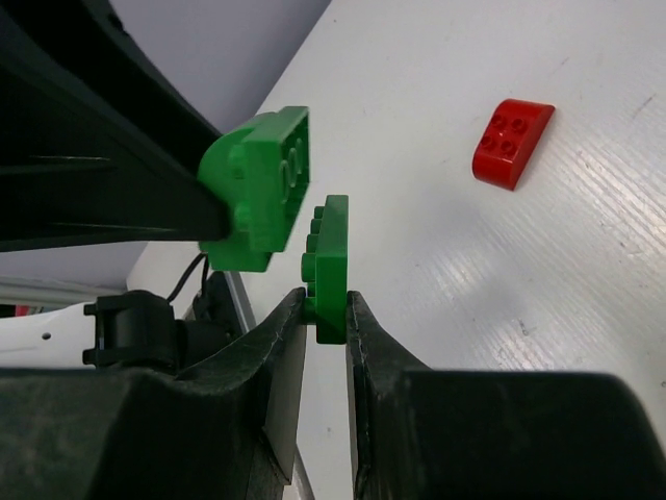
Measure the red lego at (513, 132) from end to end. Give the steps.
Actual size ≈ 5.9 cm
Edges: (488, 181), (529, 102)
Apparent size = sqrt((529 - 488)^2 + (181 - 102)^2) = 89 px
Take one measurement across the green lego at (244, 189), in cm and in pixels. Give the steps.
Actual size ≈ 3.1 cm
Edges: (210, 189), (306, 189)
Apparent size = 306 - 210 = 96 px
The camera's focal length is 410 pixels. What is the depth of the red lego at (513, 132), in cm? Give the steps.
Distance from the camera = focal length * actual size / apparent size = 410 * 5.9 / 89 = 27.2 cm
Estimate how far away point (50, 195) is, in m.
0.120
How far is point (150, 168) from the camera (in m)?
0.115
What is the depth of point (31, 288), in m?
0.625
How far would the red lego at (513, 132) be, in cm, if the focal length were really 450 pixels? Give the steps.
Distance from the camera = focal length * actual size / apparent size = 450 * 5.9 / 89 = 29.8 cm
